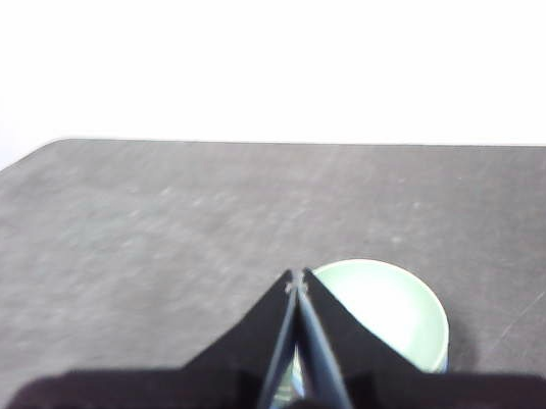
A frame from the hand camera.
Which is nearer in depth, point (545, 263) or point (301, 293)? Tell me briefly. Between point (545, 263) and point (301, 293), the one more in the foreground is point (301, 293).
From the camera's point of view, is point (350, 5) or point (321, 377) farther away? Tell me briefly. From the camera's viewpoint, the farther of point (321, 377) and point (350, 5) is point (350, 5).
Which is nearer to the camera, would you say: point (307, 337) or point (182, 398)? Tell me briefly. Comparing how far point (307, 337) and point (182, 398) are from the camera, the nearer is point (182, 398).
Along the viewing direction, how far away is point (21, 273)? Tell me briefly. Along the camera's viewing axis, point (21, 273) is 26.1 inches out.
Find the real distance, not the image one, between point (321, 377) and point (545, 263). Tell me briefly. The estimated distance from point (545, 263) to point (321, 377) is 20.0 inches.
